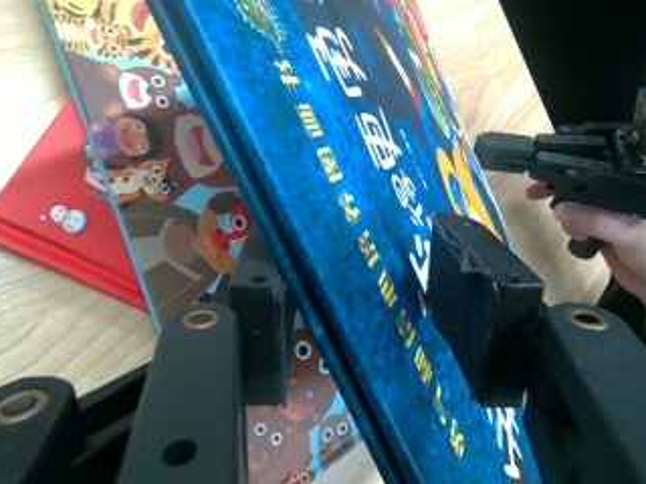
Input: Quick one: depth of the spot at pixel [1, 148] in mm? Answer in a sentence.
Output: Looking through the camera, the spot at pixel [1, 148] is about 178 millimeters away.
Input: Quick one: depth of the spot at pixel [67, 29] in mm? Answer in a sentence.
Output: Looking through the camera, the spot at pixel [67, 29] is about 181 millimeters away.
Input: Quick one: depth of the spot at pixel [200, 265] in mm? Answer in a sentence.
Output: Looking through the camera, the spot at pixel [200, 265] is about 197 millimeters away.
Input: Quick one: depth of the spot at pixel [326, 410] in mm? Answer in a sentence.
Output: Looking through the camera, the spot at pixel [326, 410] is about 221 millimeters away.
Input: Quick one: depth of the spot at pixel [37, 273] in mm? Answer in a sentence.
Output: Looking through the camera, the spot at pixel [37, 273] is about 177 millimeters away.
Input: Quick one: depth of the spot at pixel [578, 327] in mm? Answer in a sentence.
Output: Looking through the camera, the spot at pixel [578, 327] is about 68 millimeters away.
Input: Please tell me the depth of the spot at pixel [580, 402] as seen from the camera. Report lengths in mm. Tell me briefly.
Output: The depth of the spot at pixel [580, 402] is 58 millimeters.
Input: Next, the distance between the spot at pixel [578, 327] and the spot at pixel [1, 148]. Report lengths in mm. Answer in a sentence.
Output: The spot at pixel [1, 148] lies at a distance from the spot at pixel [578, 327] of about 210 millimeters.
